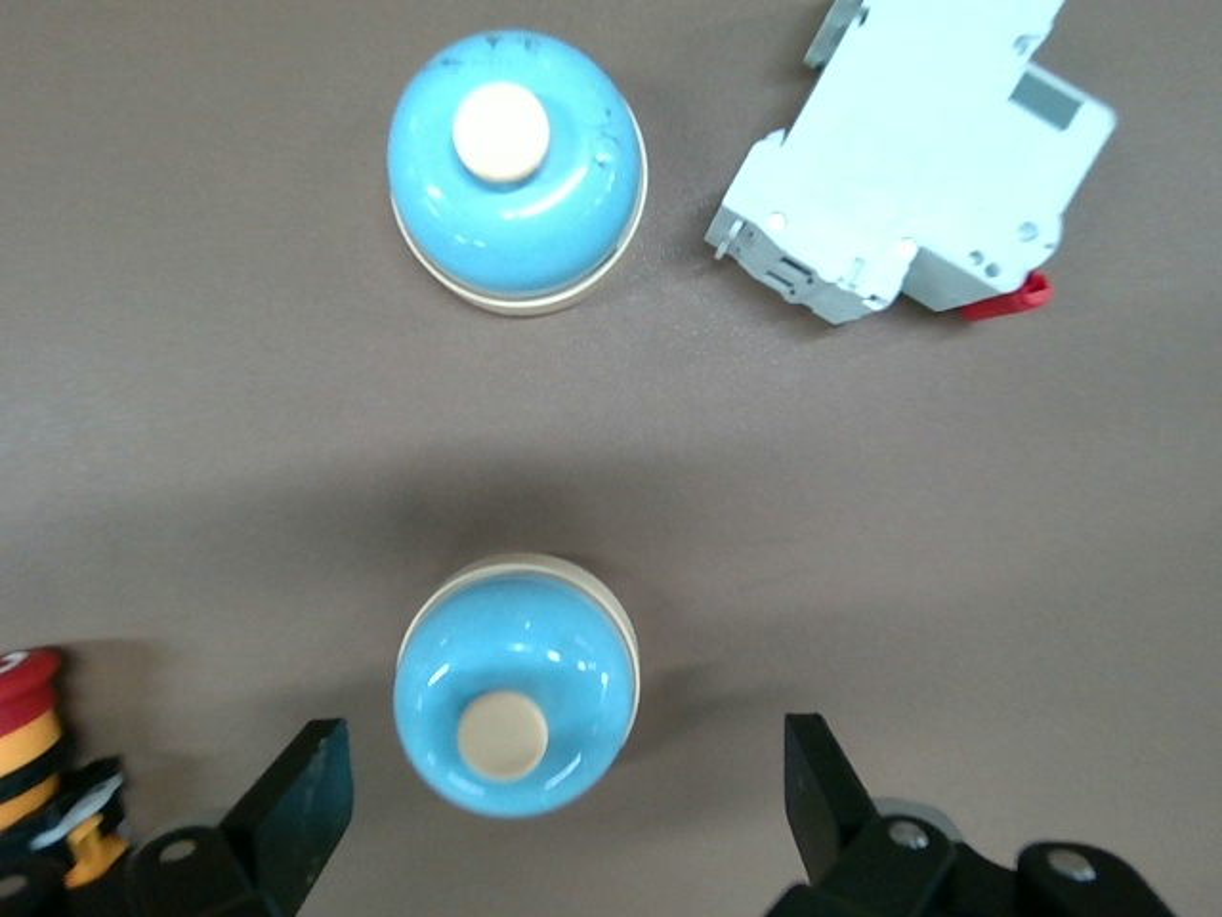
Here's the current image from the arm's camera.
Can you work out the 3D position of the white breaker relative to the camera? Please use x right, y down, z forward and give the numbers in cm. (6.5, -6.4, 15.6)
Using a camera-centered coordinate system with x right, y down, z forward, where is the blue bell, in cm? (-2.2, 5.0, 16.6)
